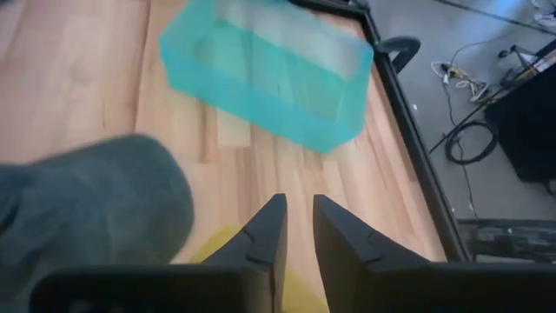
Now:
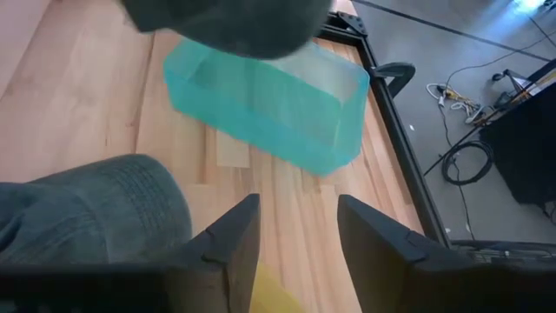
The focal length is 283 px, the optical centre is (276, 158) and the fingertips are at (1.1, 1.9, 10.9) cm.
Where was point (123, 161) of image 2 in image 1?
[125, 144]
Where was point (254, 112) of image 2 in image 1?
[256, 90]
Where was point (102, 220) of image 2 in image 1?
[105, 203]
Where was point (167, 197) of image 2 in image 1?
[168, 177]
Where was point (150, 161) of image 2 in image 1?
[152, 142]
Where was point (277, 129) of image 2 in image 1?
[279, 105]
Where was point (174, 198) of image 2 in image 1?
[176, 179]
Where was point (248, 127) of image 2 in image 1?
[249, 105]
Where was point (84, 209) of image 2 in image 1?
[86, 192]
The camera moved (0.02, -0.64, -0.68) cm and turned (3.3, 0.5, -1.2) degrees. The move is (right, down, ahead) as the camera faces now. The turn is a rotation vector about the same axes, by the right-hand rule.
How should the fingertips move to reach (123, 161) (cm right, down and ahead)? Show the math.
Same point in image 1: (125, 144)
Lens distortion: small
With the camera's turn undone = (125, 144) rotated by (-3.3, -0.5, 1.2) degrees = (122, 157)
Parallax in y = 157 - 161 = -4 px, too small to triangulate
Depth ≈ 27.5 cm
Right of the camera = (x - centre x) * depth / focal length = (123 - 276) * 27.5 / 283 = -14.9 cm
Down from the camera = (y - centre y) * depth / focal length = (161 - 158) * 27.5 / 283 = 0.3 cm
Offset = (right, down, depth) - fingertips = (-14.9, 0.3, 27.5) - (1.1, 1.9, 10.9) = (-16.0, -1.6, 16.6) cm
Would closing now pinch that exact spot? no
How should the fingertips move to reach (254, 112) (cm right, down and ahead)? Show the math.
Same point in image 1: (256, 90)
Lens distortion: small
With the camera's turn undone = (256, 90) rotated by (-3.3, -0.5, 1.2) degrees = (255, 107)
Parallax in y = 107 - 112 = -5 px, too small to triangulate
Depth ≈ 32.9 cm
Right of the camera = (x - centre x) * depth / focal length = (254 - 276) * 32.9 / 283 = -2.6 cm
Down from the camera = (y - centre y) * depth / focal length = (112 - 158) * 32.9 / 283 = -5.3 cm
Offset = (right, down, depth) - fingertips = (-2.6, -5.3, 32.9) - (1.1, 1.9, 10.9) = (-3.7, -7.2, 22.0) cm
Would closing now pinch that exact spot? no
